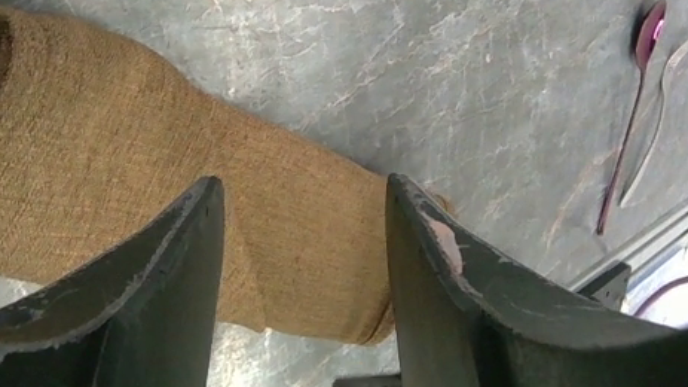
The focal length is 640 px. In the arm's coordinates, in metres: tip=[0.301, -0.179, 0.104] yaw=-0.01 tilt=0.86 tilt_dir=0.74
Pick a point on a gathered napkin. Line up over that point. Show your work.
Gathered napkin: pixel (61, 131)
Where the gripper would land: (147, 105)
Offset right in the picture ≈ -0.029 m
Offset up in the picture ≈ 0.000 m
Picture right, in the arm's axes = (cos(yaw), sin(yaw)) = (cos(-0.01), sin(-0.01)) = (1.000, -0.010)
Picture up, in the arm's axes = (-sin(yaw), cos(yaw)) = (0.010, 1.000)
Move = offset right × picture right + offset up × picture up = -0.029 × (1.000, -0.010) + 0.000 × (0.010, 1.000) = (-0.029, 0.000) m
Target = tip + move = (0.301, -0.179) + (-0.029, 0.000) = (0.272, -0.179) m
Length of the move = √((-0.029)² + 0.000²) = 0.029 m
Lined up to begin with (within 0.02 m)? 0.029 ≥ 0.02, so no
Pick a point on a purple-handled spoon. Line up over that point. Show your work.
Purple-handled spoon: pixel (653, 23)
Where the gripper would land: (147, 105)
Offset right in the picture ≈ 0.429 m
Offset up in the picture ≈ -0.038 m, after correcting for the viewing angle (in raw pixels, the point is above the landing spot)
Picture right, in the arm's axes = (cos(yaw), sin(yaw)) = (cos(-0.01), sin(-0.01)) = (1.000, -0.010)
Picture up, in the arm's axes = (-sin(yaw), cos(yaw)) = (0.010, 1.000)
Move = offset right × picture right + offset up × picture up = 0.429 × (1.000, -0.010) + (-0.038) × (0.010, 1.000) = (0.429, -0.042) m
Target = tip + move = (0.301, -0.179) + (0.429, -0.042) = (0.730, -0.221) m
Length of the move = √(0.429² + (-0.042)²) = 0.431 m
Lined up to begin with (within 0.02 m)? 0.431 ≥ 0.02, so no
